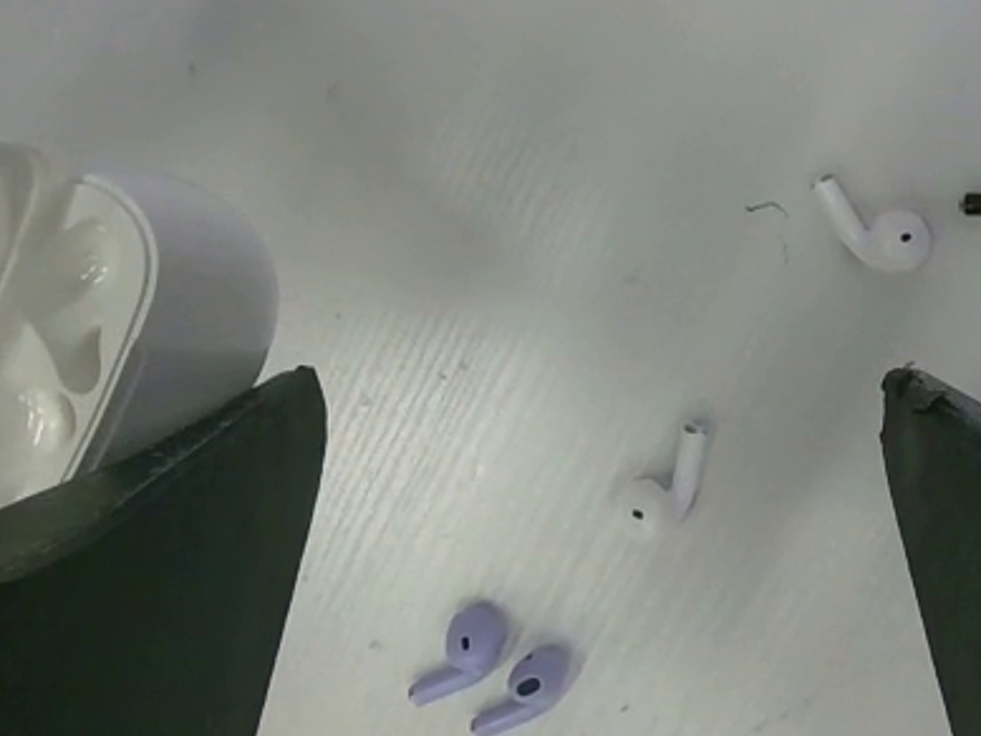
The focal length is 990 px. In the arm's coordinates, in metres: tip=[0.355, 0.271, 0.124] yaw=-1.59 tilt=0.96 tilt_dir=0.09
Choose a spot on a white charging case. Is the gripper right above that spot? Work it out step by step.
White charging case: at (34, 318)
Where the gripper would land: (667, 367)
Error right in the image ≈ -0.056 m
Error up in the image ≈ 0.009 m
Image right, in the arm's axes = (cos(yaw), sin(yaw)) = (cos(-1.59), sin(-1.59)) = (-0.019, -1.000)
Image up, in the arm's axes = (-sin(yaw), cos(yaw)) = (1.000, -0.019)
Move = error right × image right + error up × image up = -0.056 × (-0.019, -1.000) + 0.009 × (1.000, -0.019) = (0.010, 0.056) m
Goal = tip + move = (0.355, 0.271) + (0.010, 0.056) = (0.365, 0.327) m
Distance to move = √(0.010² + 0.056²) = 0.057 m
Lined up (within 0.02 m)? 0.057 ≥ 0.02, so no
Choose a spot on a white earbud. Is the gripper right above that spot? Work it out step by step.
White earbud: at (896, 243)
Where the gripper would land: (667, 367)
Error right in the image ≈ 0.056 m
Error up in the image ≈ 0.030 m
Image right, in the arm's axes = (cos(yaw), sin(yaw)) = (cos(-1.59), sin(-1.59)) = (-0.019, -1.000)
Image up, in the arm's axes = (-sin(yaw), cos(yaw)) = (1.000, -0.019)
Move = error right × image right + error up × image up = 0.056 × (-0.019, -1.000) + 0.030 × (1.000, -0.019) = (0.029, -0.057) m
Goal = tip + move = (0.355, 0.271) + (0.029, -0.057) = (0.384, 0.214) m
Distance to move = √(0.029² + (-0.057)²) = 0.064 m
Lined up (within 0.02 m)? 0.064 ≥ 0.02, so no
